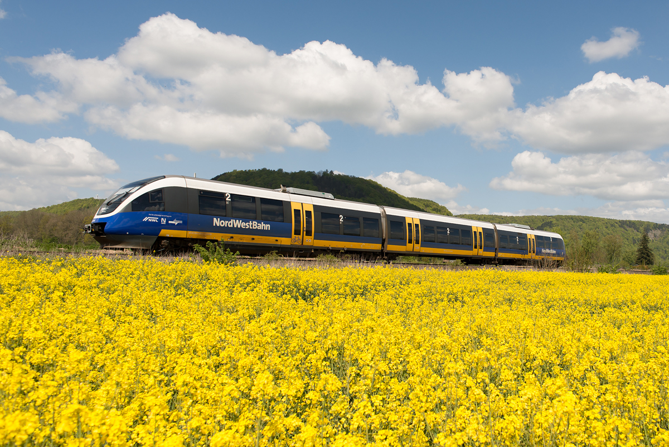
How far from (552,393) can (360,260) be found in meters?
14.0

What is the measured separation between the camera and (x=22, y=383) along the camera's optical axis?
228cm

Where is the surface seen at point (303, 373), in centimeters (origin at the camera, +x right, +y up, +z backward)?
(-31, -150, -350)

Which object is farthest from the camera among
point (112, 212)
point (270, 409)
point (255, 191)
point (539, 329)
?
point (255, 191)

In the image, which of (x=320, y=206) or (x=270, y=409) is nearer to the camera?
(x=270, y=409)

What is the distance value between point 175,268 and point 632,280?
1746cm

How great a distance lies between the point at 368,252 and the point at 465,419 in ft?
48.9

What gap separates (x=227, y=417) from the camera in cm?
266

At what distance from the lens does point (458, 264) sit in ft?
67.7

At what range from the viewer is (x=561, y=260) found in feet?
93.7

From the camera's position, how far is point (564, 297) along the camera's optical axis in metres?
8.73

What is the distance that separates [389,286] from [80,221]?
5461 centimetres

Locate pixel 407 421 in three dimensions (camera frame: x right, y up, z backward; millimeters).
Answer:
(509, -1370, -2418)

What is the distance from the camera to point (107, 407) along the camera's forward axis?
2459mm

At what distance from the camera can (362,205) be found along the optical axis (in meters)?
17.0

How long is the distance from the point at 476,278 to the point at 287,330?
365 inches

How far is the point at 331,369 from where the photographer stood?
3.69 meters

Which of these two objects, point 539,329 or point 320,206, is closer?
point 539,329

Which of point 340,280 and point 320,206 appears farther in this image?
point 320,206

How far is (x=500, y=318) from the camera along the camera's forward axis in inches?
216

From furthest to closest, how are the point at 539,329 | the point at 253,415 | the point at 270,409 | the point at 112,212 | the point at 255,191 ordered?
the point at 255,191
the point at 112,212
the point at 539,329
the point at 270,409
the point at 253,415

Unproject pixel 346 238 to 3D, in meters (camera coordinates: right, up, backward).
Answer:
(0.55, -0.69, -15.98)

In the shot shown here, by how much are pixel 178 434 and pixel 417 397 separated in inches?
65.7
